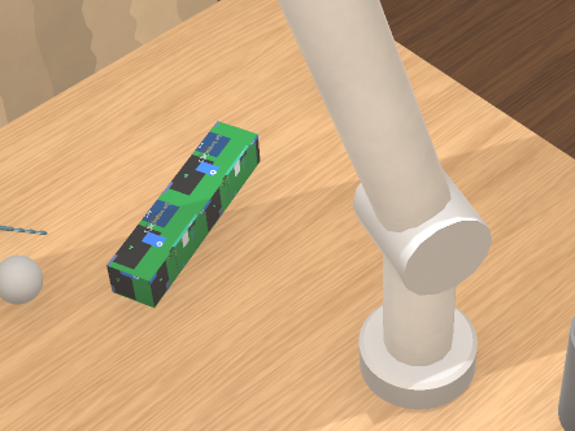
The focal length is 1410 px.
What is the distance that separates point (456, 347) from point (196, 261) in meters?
0.261

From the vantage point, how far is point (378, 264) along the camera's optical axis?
126.0cm

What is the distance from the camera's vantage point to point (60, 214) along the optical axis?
4.333 ft

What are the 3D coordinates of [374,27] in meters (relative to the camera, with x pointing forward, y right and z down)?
(0.857, 0.053, -0.114)

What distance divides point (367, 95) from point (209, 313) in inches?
15.54

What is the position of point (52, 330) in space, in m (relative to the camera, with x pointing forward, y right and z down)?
(1.228, -0.203, 0.099)

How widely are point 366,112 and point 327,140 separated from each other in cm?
46.6

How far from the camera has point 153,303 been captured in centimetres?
123.3

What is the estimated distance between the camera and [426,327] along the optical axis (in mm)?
1102

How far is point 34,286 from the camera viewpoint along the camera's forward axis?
1.228 meters

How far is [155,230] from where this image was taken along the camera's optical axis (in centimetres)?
125.0

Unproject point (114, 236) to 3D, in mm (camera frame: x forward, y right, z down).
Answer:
(1298, -158, 20)

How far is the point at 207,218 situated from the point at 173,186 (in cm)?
4.3

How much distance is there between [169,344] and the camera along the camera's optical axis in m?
1.211

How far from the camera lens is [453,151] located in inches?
53.19

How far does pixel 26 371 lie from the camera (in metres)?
1.200

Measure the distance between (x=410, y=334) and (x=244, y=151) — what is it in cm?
28.9
